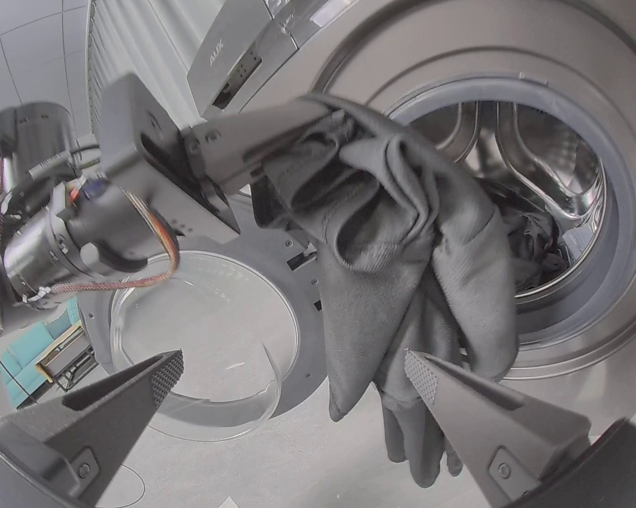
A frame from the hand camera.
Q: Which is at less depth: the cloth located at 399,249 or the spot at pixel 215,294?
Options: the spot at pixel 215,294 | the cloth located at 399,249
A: the cloth located at 399,249
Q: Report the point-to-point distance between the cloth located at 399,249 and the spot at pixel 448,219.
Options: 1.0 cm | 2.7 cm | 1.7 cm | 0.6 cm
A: 2.7 cm
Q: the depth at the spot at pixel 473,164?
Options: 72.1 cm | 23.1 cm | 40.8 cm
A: 40.8 cm
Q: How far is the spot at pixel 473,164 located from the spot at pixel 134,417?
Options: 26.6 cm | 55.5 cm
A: 55.5 cm
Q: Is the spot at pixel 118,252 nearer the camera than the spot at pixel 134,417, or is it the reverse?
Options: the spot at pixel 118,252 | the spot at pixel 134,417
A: the spot at pixel 134,417
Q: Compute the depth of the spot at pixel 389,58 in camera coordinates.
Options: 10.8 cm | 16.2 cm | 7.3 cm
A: 16.2 cm
